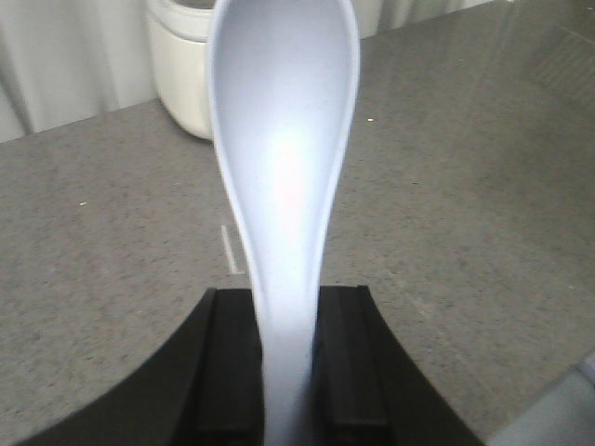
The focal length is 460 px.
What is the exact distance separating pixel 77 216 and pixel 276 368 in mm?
530

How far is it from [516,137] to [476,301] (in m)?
0.32

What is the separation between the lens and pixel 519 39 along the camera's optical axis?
2.975 feet

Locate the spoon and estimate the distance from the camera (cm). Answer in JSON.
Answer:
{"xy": [284, 138], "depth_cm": 10.6}

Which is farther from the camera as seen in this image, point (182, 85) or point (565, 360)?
point (182, 85)

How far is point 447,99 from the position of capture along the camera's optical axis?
761mm

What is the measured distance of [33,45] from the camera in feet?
1.95

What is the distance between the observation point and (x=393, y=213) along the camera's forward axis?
0.58 meters

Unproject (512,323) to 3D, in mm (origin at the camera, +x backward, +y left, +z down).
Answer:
(-480, -235, 123)

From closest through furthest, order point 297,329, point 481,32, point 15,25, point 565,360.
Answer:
point 297,329 → point 565,360 → point 15,25 → point 481,32

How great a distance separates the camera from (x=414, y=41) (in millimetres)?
890

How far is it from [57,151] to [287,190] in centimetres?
63.0

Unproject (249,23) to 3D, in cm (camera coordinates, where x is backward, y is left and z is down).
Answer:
(-10.3, 0.8, -4.0)

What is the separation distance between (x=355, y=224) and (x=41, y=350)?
0.36m

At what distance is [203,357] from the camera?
0.08 meters

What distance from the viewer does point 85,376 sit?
1.413ft

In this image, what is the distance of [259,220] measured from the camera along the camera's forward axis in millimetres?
101

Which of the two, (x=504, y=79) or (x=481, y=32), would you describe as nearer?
(x=504, y=79)
